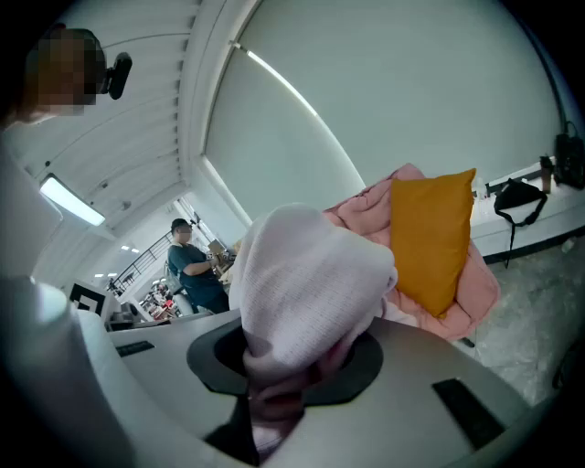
What's farther from the viewpoint: the point at (x=366, y=287) or the point at (x=207, y=293)?
=> the point at (x=207, y=293)
Which of the point at (x=228, y=238) and the point at (x=239, y=330) is at the greater distance from the camera?
=> the point at (x=228, y=238)
Say which is more distant from the camera: the point at (x=319, y=207) or the cloth at (x=305, y=292).
=> the point at (x=319, y=207)
depth of the point at (x=296, y=153)
=> roughly 1.15m
Looking at this photo, what's the depth of the point at (x=214, y=188)?
=> roughly 1.97m
